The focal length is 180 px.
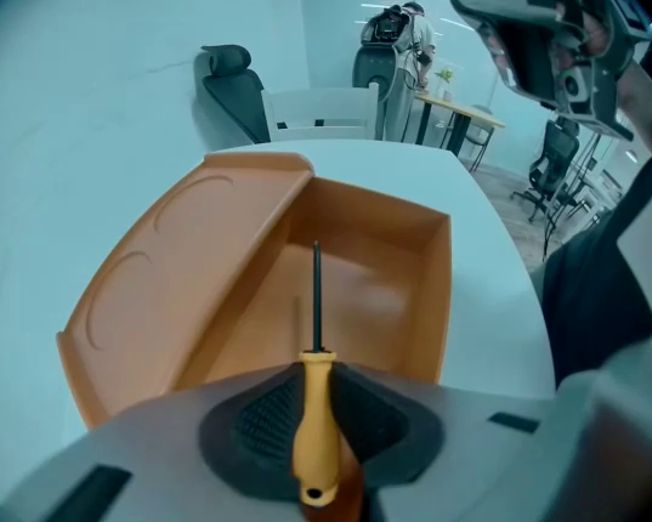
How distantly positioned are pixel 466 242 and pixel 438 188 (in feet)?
0.35

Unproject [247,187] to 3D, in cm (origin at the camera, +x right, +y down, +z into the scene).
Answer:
(-6.9, -6.6, 14.9)

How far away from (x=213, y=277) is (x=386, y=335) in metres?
0.13

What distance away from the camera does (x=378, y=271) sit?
6.61 inches

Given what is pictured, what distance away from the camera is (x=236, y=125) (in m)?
0.88

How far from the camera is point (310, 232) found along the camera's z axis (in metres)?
0.19

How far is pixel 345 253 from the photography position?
0.588 ft

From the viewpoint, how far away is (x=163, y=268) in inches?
3.91

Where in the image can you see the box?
[369,267]

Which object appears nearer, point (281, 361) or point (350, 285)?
point (281, 361)

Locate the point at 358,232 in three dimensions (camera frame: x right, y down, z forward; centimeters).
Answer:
(3.4, -3.0, 19.0)

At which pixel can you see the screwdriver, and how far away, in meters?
(317, 425), 0.086 meters

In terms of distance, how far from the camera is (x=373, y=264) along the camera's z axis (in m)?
0.17

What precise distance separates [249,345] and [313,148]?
36.4 cm

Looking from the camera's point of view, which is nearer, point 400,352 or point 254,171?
point 400,352

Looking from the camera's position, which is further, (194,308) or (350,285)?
(350,285)

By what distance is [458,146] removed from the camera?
4.449 ft

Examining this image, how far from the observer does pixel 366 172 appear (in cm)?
27.6

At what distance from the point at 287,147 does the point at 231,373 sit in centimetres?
40.7
